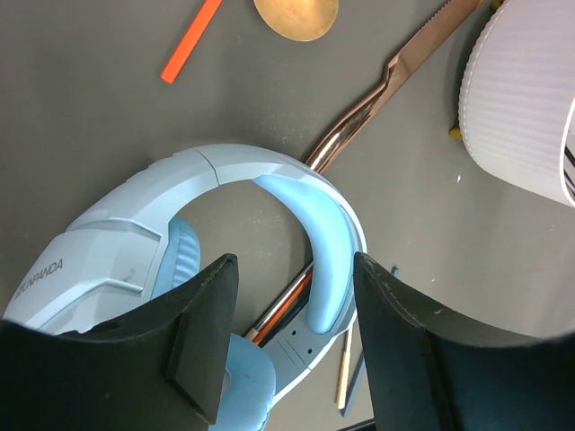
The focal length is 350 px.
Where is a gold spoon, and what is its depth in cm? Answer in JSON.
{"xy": [300, 20], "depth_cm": 17.8}
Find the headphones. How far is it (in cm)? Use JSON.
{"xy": [127, 251], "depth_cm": 14.4}
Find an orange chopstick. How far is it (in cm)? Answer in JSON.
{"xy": [181, 57], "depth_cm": 18.0}
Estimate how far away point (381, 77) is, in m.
0.235
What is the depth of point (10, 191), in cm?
18.0
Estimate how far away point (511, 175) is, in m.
0.246
